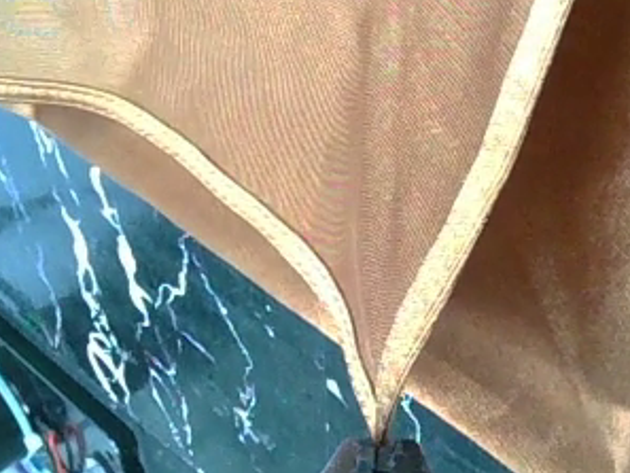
- Which is farther from the spot the photo was taken from, the point at column 153, row 257 or the point at column 418, row 153?
- the point at column 153, row 257
- So how far is the point at column 544, row 346 from the point at column 153, row 257 (m)?
- 0.156 m
- What distance is the point at column 264, row 75 from the camera at (m)?
- 0.198 m
- For the log: distance between the point at column 410, row 198 and the point at column 268, row 450 (m)?
- 0.150 m
- What depth does the camera see the point at column 544, row 346 at (m)?
- 0.166 m
- Which is the far one, the point at column 268, row 450 or the point at column 410, row 198?
- the point at column 268, row 450
- Along the viewing direction, how far away is the point at column 385, row 355 (m)?
- 0.160 m
